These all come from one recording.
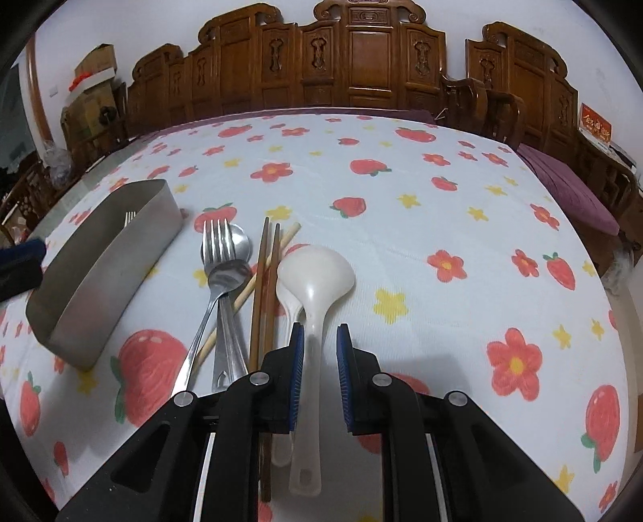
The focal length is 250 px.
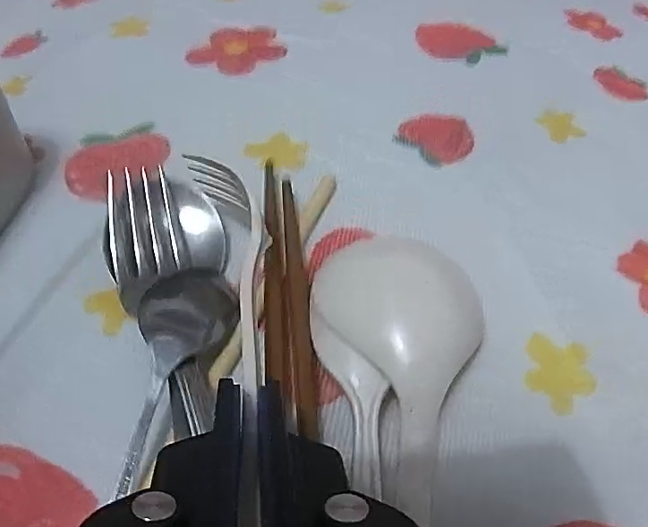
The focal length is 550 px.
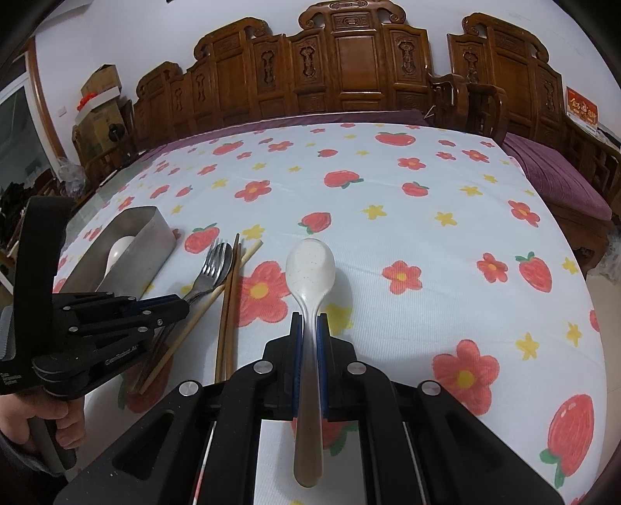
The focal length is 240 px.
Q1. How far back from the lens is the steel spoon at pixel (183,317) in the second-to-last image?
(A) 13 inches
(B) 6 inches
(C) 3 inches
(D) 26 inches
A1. (B) 6 inches

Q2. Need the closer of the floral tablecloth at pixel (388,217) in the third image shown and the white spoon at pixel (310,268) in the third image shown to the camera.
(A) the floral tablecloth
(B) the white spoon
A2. (B) the white spoon

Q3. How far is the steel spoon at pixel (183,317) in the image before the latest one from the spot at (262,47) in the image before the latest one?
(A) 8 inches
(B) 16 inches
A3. (A) 8 inches

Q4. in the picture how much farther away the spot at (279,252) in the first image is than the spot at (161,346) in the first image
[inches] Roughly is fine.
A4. 2 inches

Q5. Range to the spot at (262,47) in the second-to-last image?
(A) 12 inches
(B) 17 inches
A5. (A) 12 inches

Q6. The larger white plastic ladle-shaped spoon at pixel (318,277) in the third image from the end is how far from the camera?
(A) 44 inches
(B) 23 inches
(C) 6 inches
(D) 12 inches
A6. (C) 6 inches

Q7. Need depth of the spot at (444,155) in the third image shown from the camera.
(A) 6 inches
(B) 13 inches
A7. (B) 13 inches

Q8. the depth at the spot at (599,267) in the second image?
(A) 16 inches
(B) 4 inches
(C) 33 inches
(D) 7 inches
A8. (D) 7 inches

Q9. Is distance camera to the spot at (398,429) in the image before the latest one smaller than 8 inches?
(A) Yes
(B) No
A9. (A) Yes

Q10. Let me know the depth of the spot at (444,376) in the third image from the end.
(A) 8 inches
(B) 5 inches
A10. (B) 5 inches

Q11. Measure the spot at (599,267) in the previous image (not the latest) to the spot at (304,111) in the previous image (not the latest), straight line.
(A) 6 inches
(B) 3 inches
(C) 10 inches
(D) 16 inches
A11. (A) 6 inches

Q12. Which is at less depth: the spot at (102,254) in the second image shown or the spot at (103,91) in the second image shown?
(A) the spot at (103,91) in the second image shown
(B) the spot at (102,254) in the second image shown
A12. (B) the spot at (102,254) in the second image shown

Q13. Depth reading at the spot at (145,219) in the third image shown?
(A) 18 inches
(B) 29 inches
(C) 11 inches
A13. (C) 11 inches

